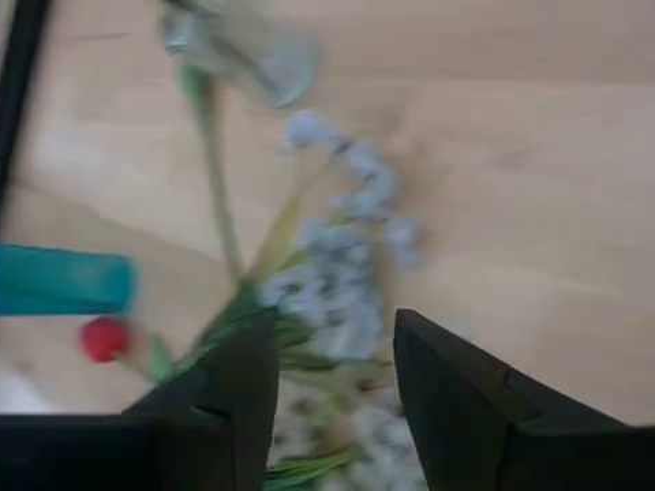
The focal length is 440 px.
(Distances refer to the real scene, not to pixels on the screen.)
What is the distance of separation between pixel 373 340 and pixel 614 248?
0.12 metres

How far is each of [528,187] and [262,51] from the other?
171mm

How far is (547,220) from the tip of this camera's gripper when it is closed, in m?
0.15

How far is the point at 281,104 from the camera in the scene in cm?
30.7

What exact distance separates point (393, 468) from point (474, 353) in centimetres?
19.0

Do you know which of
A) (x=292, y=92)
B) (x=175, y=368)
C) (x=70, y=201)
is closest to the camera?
(x=292, y=92)

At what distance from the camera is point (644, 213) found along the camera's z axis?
199 millimetres

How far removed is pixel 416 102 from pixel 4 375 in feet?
1.74

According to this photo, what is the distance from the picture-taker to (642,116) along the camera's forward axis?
0.669 ft

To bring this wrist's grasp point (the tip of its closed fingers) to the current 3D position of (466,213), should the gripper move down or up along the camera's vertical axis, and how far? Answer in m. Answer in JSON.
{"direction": "up", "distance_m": 0.036}

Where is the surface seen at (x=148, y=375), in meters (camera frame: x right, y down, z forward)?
(-0.148, 0.107, 0.350)

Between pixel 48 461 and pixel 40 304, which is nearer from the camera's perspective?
pixel 48 461

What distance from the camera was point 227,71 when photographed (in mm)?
267

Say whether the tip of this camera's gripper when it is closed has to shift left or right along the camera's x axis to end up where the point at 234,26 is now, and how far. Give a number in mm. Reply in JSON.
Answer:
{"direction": "left", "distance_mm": 55}

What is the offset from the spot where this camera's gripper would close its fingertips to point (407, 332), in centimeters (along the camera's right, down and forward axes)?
(1.4, -0.1, -1.6)

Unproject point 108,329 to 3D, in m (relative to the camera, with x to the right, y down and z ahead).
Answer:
(-0.184, 0.071, 0.354)

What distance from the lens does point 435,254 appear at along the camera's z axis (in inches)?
9.57

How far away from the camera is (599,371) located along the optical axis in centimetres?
20.0

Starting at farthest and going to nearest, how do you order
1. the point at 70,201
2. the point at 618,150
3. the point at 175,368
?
the point at 70,201
the point at 175,368
the point at 618,150

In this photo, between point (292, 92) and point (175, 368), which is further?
point (175, 368)

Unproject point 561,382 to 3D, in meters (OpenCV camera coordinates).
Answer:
(0.107, 0.063, 0.207)

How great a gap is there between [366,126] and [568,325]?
0.510 ft

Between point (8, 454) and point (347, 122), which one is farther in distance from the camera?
point (347, 122)

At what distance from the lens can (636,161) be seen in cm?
20.3

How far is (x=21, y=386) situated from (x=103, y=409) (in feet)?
0.52

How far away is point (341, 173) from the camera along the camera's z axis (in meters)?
0.28

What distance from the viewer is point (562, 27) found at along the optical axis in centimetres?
22.4
